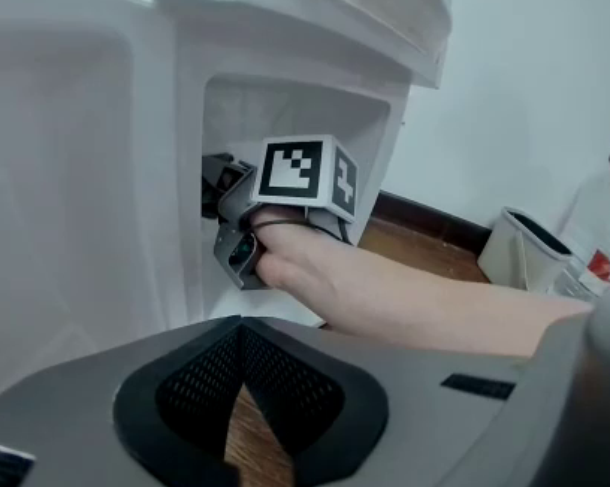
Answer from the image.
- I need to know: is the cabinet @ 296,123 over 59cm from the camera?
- No
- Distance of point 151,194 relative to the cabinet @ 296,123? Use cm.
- 32.6cm
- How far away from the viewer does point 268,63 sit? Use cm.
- 12.4cm
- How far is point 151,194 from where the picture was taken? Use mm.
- 103mm
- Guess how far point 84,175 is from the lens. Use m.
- 0.066m
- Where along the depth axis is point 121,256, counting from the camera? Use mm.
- 106mm
